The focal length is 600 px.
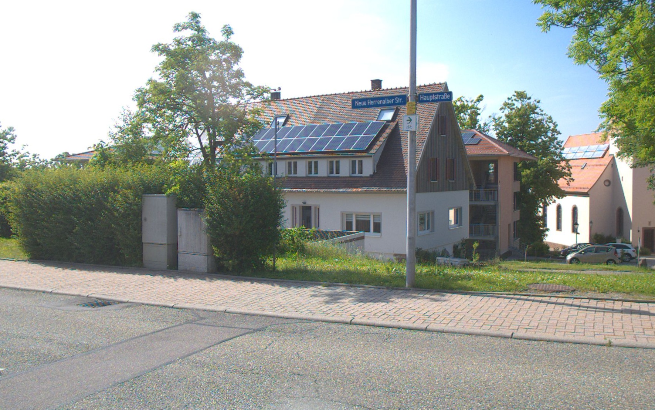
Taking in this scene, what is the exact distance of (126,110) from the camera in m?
26.0

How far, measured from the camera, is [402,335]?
681 centimetres

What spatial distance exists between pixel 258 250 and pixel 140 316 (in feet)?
13.7

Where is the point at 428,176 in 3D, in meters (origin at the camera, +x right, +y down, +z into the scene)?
(6.15, -1.65, 36.13)

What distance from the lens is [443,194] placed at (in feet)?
126

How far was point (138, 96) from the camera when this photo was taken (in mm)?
13702

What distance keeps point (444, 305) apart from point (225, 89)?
680cm

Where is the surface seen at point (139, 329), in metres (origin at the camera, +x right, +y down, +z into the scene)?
(-2.27, 1.44, 7.21)

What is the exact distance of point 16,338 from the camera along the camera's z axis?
22.7 feet

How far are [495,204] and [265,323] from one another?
50189 millimetres

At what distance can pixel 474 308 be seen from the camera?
808cm

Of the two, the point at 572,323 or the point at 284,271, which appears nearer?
the point at 572,323

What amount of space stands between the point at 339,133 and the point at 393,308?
30.9 meters

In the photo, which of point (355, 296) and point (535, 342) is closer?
point (535, 342)

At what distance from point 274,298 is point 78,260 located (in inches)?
282

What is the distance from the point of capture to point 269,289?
9.86 m

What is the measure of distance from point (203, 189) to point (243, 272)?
1956 mm

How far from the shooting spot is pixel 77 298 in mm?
9665

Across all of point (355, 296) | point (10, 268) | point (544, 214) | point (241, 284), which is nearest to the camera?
point (355, 296)

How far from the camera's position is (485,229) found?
59.2 meters

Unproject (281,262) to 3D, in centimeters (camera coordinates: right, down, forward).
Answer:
(-110, 130, 1431)

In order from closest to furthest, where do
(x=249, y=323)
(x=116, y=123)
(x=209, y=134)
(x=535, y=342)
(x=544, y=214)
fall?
(x=535, y=342)
(x=249, y=323)
(x=209, y=134)
(x=116, y=123)
(x=544, y=214)

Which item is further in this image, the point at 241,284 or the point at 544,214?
the point at 544,214
